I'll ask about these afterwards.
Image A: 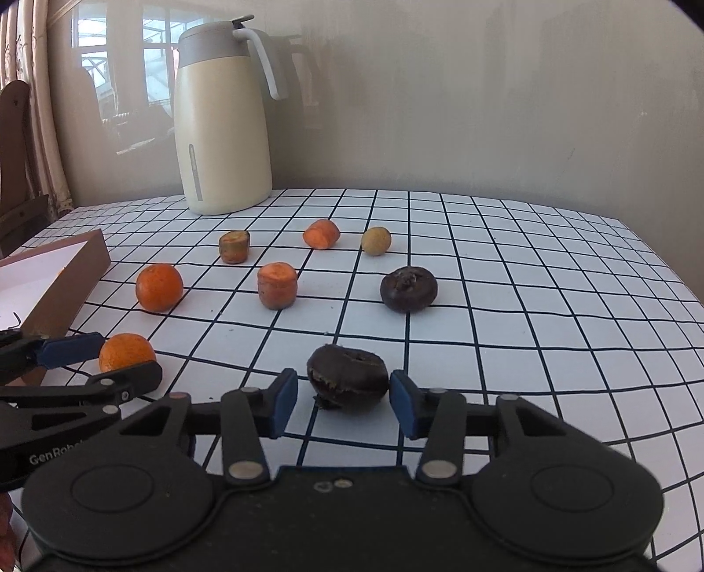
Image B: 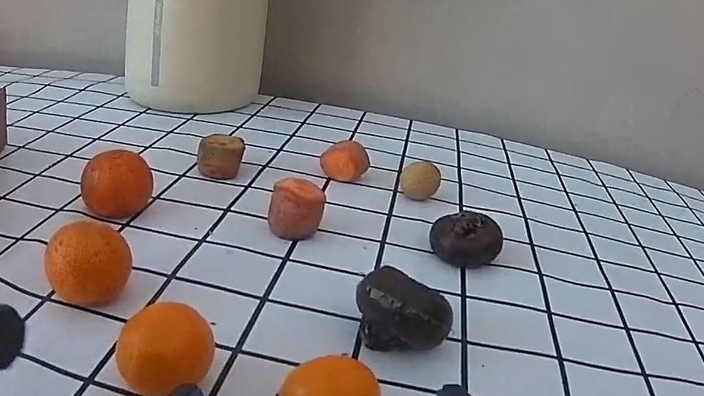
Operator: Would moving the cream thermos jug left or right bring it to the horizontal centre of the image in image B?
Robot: Right
